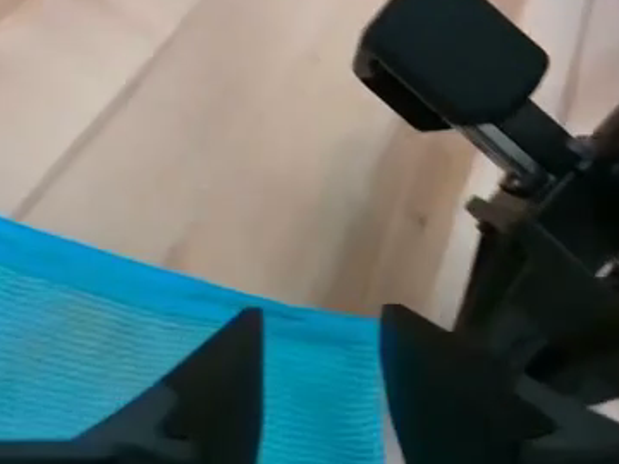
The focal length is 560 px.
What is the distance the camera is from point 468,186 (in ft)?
0.811

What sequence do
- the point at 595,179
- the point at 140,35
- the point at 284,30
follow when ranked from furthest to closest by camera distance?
1. the point at 284,30
2. the point at 140,35
3. the point at 595,179

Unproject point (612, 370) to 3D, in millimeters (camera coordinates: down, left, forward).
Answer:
(35, -76, 146)

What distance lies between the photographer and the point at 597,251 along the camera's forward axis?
0.449 feet

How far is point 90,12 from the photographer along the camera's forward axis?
0.193m

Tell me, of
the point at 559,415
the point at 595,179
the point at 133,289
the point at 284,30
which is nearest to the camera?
the point at 559,415

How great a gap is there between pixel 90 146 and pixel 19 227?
36 mm

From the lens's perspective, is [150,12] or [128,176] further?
[150,12]

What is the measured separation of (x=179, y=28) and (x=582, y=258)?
6.24 inches

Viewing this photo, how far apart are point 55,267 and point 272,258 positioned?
69 millimetres

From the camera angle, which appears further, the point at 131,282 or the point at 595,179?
the point at 131,282

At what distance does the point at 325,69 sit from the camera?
0.235m

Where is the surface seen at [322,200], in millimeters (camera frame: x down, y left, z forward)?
(-12, -4, 208)

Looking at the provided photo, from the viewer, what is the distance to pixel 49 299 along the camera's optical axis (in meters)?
0.151

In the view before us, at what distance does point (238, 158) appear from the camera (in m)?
0.198

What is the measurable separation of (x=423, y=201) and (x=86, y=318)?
0.139 m

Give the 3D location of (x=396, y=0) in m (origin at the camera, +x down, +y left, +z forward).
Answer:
(-0.053, -0.020, 0.130)

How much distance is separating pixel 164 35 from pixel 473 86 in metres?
0.124

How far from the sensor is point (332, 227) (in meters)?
0.206

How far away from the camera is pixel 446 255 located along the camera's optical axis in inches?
8.89

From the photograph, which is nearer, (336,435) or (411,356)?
(411,356)

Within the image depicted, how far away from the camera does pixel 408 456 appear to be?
0.305ft

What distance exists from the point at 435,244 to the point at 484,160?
5.8 cm
